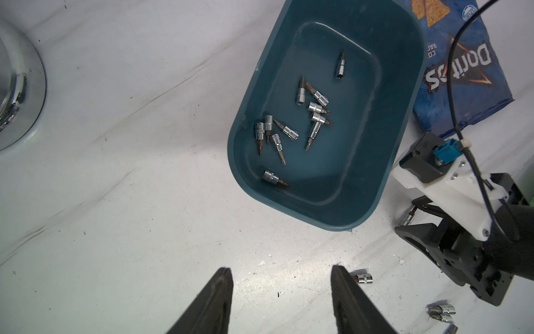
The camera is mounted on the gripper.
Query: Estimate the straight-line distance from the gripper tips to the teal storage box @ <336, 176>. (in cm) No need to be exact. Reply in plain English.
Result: The distance separating the teal storage box @ <336, 176> from the fingertips is 18 cm.
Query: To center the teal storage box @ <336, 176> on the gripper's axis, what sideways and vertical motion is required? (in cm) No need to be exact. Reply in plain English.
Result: To center the teal storage box @ <336, 176> on the tool axis, the gripper moves 9 cm to the right and 4 cm down.
